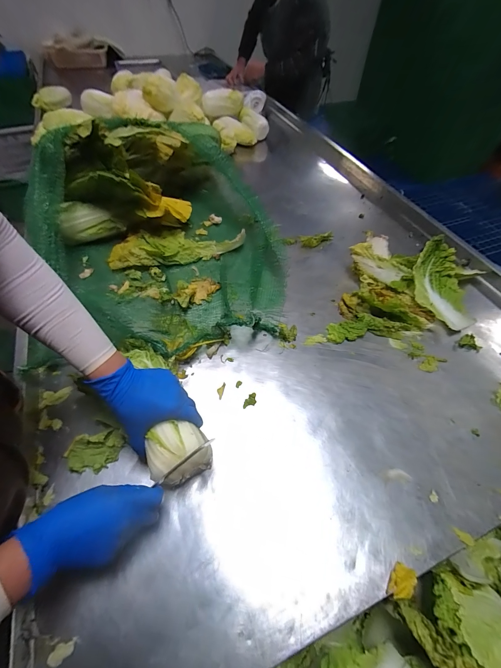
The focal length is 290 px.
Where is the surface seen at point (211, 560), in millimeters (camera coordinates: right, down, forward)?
(-56, 322, 406)

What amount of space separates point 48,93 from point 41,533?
1761mm

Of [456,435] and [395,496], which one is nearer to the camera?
[395,496]

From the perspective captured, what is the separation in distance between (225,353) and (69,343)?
1.018 ft

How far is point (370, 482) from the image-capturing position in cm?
46.5

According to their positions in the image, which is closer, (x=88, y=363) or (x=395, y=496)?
(x=88, y=363)

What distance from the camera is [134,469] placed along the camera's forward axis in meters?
0.472

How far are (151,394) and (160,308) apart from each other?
1.018ft

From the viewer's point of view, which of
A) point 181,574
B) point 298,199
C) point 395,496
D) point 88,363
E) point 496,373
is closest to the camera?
point 88,363

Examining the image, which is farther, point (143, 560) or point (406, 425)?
point (406, 425)

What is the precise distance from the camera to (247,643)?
35.1cm

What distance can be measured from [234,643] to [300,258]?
764 millimetres

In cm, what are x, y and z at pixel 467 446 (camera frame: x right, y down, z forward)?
(37.8, 19.5, 49.7)

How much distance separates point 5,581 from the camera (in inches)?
10.63

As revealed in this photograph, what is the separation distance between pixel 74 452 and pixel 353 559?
0.458 m

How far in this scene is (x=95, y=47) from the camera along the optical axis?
5.643ft

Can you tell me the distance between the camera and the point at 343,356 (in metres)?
0.608

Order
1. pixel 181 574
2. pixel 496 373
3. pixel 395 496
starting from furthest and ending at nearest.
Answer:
pixel 496 373 → pixel 395 496 → pixel 181 574

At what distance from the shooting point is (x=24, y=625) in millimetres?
340

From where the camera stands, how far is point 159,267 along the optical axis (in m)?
0.730

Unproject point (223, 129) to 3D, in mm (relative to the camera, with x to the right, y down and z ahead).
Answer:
(-97, -733, 1022)

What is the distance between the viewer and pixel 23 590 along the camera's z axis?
27.6 centimetres

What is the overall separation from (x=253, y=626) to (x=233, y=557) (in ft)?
0.246
